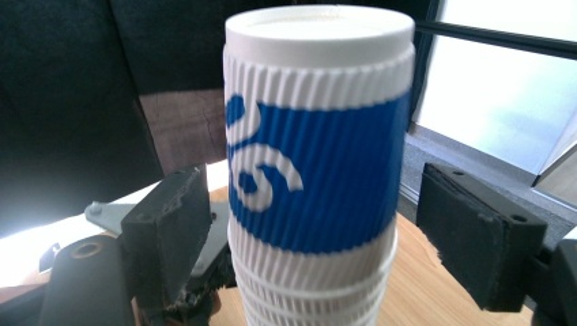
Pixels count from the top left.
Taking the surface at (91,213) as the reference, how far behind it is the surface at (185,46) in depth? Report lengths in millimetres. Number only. 998
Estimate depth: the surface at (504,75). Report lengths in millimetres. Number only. 1435
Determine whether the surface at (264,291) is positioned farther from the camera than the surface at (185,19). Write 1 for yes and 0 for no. 0
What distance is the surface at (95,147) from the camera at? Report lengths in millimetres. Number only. 1149
